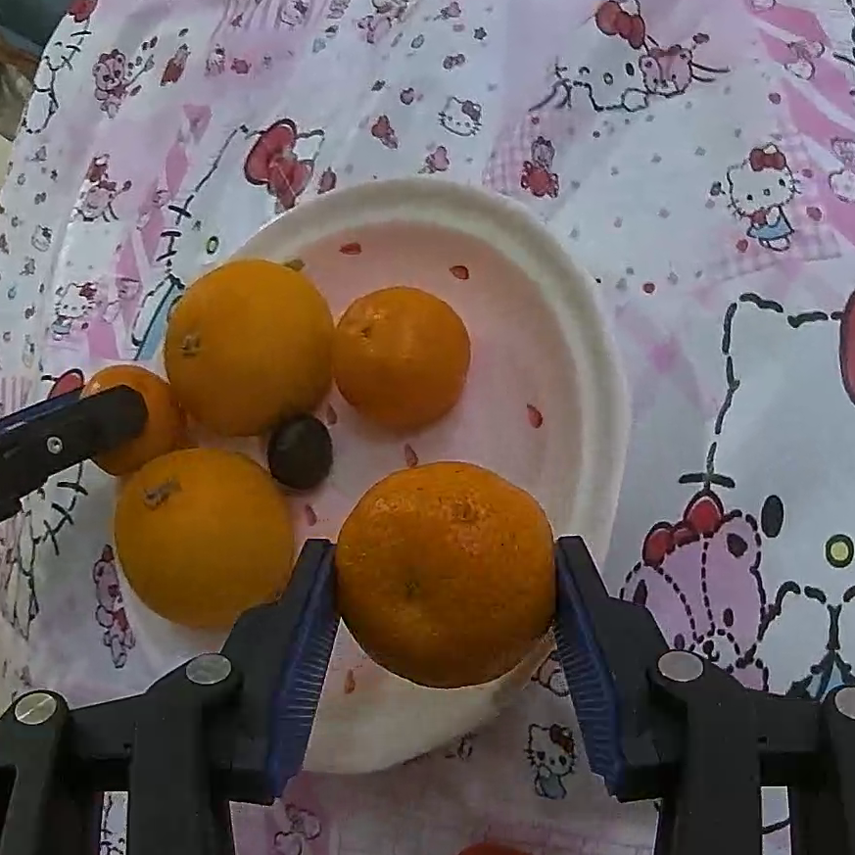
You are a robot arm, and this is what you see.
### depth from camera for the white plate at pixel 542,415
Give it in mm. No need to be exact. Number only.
173

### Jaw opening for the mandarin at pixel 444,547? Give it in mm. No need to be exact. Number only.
38

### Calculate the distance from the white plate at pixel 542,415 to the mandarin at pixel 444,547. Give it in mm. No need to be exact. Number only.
83

